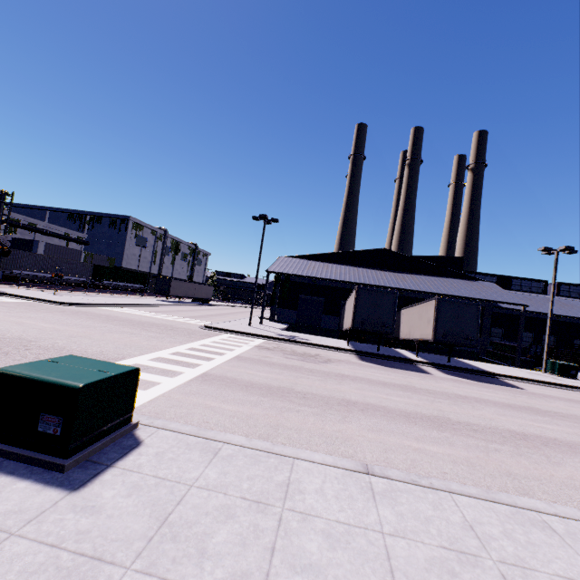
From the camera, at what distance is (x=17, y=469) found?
373 cm

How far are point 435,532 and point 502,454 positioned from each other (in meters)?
4.75

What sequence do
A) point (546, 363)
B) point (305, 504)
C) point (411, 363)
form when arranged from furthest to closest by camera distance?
point (546, 363), point (411, 363), point (305, 504)

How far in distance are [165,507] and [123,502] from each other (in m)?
0.50

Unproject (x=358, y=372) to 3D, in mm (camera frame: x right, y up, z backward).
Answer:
(3357, -4023, -14227)

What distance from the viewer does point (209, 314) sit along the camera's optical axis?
34844mm

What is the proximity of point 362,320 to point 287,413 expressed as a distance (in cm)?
1173

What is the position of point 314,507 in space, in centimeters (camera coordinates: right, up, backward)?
(32, -287, -382)

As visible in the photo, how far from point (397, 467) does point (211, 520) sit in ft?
12.8

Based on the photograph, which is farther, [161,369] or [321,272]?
[321,272]

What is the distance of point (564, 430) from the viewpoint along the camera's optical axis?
9680 millimetres

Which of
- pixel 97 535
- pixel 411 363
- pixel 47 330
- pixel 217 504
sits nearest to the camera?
pixel 97 535

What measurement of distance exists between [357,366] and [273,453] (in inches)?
448

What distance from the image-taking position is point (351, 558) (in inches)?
123

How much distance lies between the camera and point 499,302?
26.2 meters

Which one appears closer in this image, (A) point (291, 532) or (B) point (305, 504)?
(A) point (291, 532)

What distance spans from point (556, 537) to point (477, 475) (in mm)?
1948

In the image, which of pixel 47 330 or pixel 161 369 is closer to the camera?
pixel 161 369

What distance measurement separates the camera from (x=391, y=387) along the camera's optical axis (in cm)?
1207

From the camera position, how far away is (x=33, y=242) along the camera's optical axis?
45.5 metres

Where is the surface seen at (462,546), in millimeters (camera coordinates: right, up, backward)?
(2095, -3118, -3520)

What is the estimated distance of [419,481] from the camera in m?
4.77

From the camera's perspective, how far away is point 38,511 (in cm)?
314
